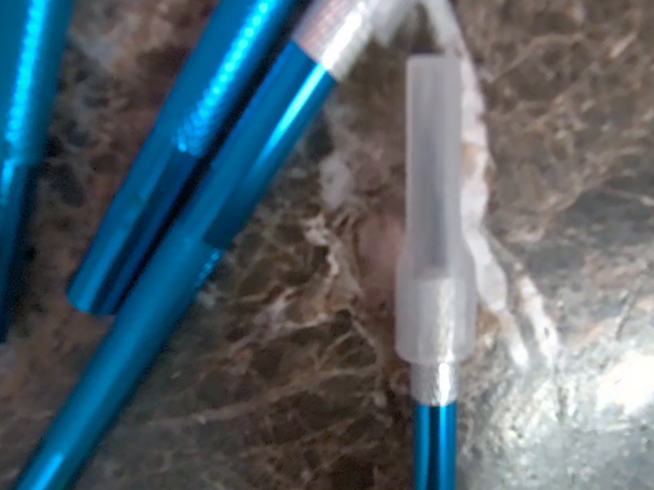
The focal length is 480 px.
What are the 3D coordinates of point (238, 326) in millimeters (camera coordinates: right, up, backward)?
(-14, -13, -86)

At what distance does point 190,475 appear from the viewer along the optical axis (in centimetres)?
9.2

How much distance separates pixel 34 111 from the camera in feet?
0.249

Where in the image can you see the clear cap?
[434,211]

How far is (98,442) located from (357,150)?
0.062 metres

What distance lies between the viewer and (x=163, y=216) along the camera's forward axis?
7.7cm

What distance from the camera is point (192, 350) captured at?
0.286ft

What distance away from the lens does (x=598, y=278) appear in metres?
0.078

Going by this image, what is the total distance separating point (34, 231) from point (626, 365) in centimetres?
10.2

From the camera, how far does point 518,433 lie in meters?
0.085

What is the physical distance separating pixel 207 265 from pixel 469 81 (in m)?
0.048

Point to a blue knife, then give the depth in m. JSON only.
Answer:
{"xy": [434, 473], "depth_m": 0.080}

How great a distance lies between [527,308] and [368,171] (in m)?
0.035

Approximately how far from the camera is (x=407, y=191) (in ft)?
0.249

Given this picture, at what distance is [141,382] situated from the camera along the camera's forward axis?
8.9 cm

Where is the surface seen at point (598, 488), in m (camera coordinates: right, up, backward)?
(0.054, -0.046, -0.085)
